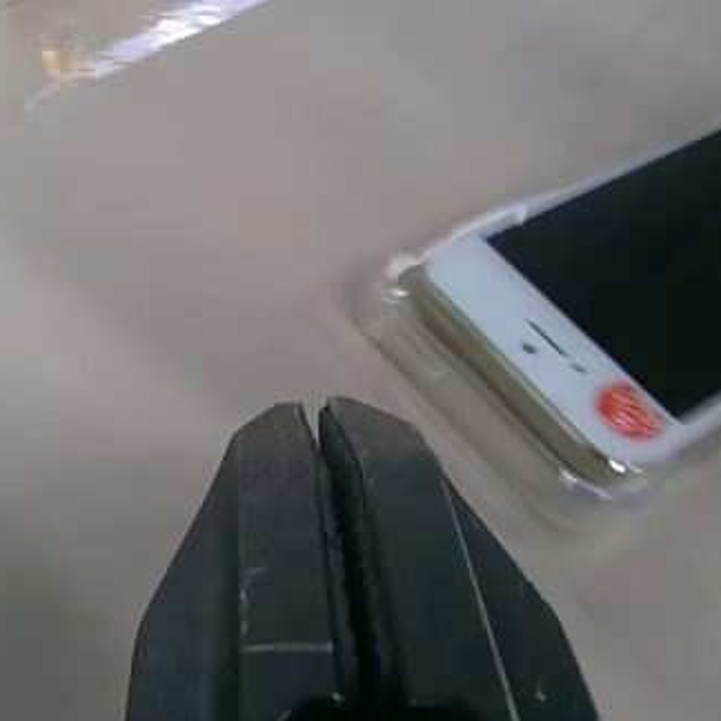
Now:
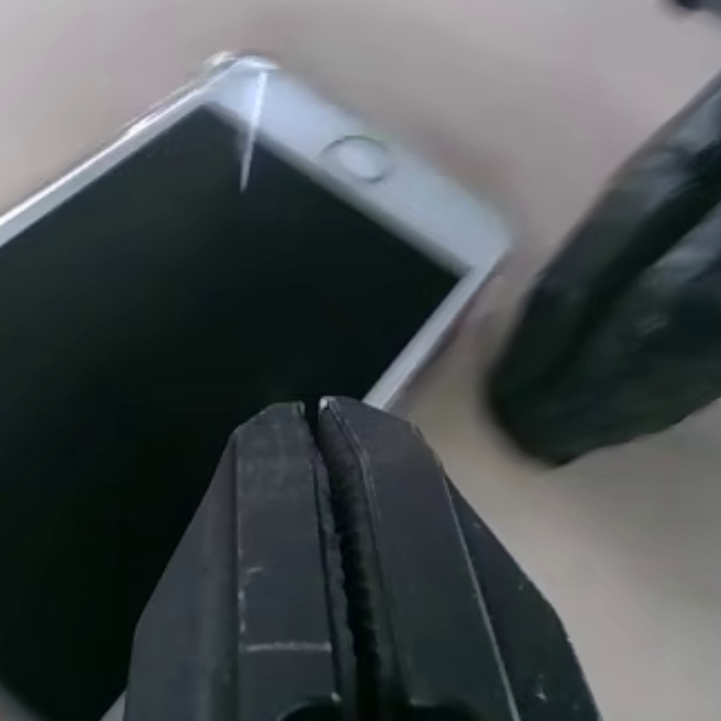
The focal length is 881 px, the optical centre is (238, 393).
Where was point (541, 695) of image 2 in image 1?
on the gripper
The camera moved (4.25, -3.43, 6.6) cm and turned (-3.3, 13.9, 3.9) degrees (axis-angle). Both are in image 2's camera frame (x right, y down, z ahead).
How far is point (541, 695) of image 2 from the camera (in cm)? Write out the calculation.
In image 1: it moves with the camera, so can't triangulate
Depth by eye ≈ 5.8 cm
